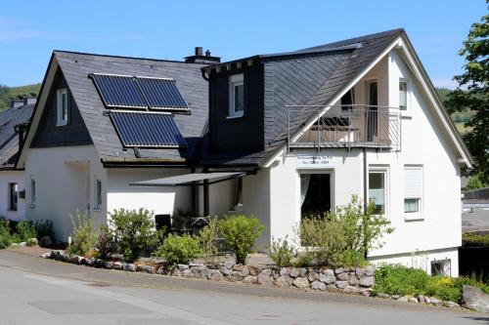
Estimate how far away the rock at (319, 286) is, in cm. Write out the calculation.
Endpoints: (310, 284), (326, 286)
Physical span ≈ 37.4 cm
Apparent span = √((326 − 310)² + (286 − 284)²) = 16 px
Focal length ≈ 750 px
Distance = focal length × physical span ÷ apparent span = 750 × 37.4 ÷ 16 = 1753.1 cm
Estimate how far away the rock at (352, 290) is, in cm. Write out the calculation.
Endpoints: (343, 288), (359, 290)
Physical span ≈ 38.7 cm
Apparent span = √((359 − 343)² + (290 − 288)²) = 16 px
Distance = focal length × physical span ÷ apparent span = 750 × 38.7 ÷ 16 = 1814.1 cm
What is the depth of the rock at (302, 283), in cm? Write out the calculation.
Endpoints: (292, 283), (309, 283)
Physical span ≈ 39.7 cm
Apparent span = 309 − 292 = 17 px
Distance = focal length × physical span ÷ apparent span = 750 × 39.7 ÷ 17 = 1751.5 cm
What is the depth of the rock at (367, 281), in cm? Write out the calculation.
Endpoints: (359, 281), (373, 281)
Physical span ≈ 34.9 cm
Apparent span = 373 − 359 = 14 px
Distance = focal length × physical span ÷ apparent span = 750 × 34.9 ÷ 14 = 1869.6 cm
